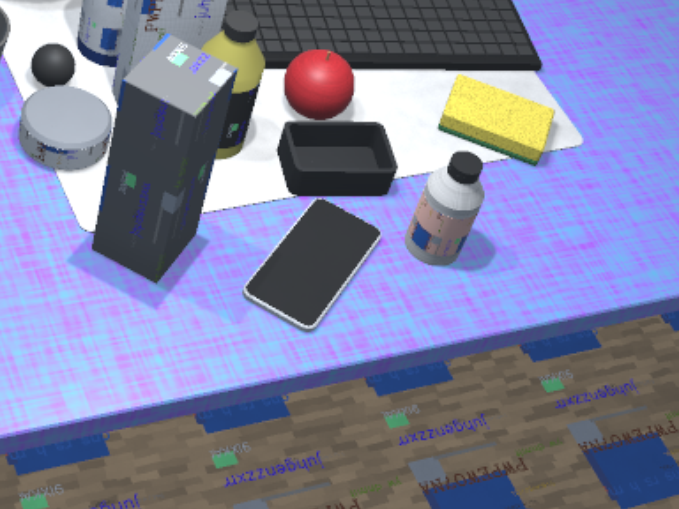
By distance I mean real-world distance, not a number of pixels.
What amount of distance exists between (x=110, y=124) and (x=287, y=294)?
23.4 cm

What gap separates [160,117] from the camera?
120.1cm

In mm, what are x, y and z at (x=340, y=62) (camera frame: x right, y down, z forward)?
(1, -189, 1492)

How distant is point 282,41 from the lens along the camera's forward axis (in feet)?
5.155

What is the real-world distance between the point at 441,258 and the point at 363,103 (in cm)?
22.0

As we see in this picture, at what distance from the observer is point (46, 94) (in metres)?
1.406

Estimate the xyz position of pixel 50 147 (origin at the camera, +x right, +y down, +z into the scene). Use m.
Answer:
(-0.263, -0.097, 1.370)

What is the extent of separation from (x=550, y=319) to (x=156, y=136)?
0.430 metres

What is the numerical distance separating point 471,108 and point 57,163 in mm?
434

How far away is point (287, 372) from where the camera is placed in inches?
51.35

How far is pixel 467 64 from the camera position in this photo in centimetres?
162.5

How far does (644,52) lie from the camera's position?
5.694ft

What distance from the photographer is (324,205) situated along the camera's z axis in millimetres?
1437

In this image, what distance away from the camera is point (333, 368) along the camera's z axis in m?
1.321

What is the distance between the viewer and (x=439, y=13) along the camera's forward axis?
1662 mm

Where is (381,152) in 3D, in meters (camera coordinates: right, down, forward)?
(0.041, -0.100, 1.487)
